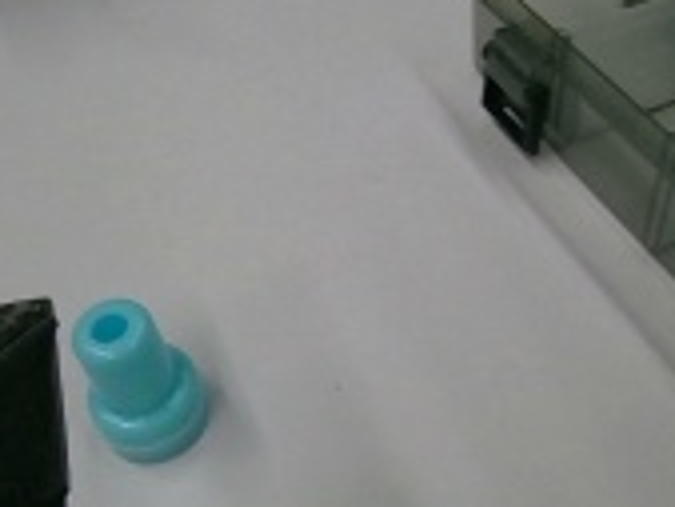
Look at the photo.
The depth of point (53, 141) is 291 mm.
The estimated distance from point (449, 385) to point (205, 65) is 156 mm.
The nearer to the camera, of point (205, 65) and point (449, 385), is point (449, 385).
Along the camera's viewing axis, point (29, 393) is 85 mm out.
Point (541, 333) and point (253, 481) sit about 81 mm from each other.
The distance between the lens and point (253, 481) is 203 mm.
